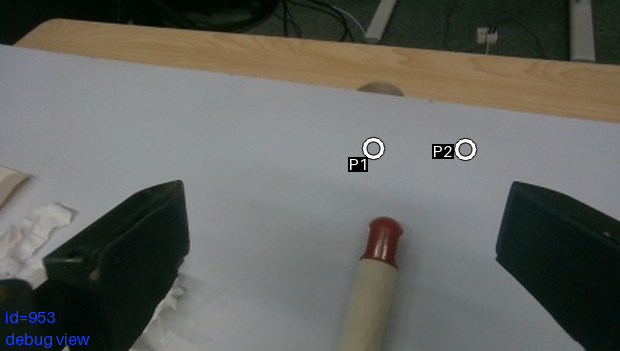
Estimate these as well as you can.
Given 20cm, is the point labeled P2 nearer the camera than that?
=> no
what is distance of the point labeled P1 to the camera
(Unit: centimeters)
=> Around 25.7cm.
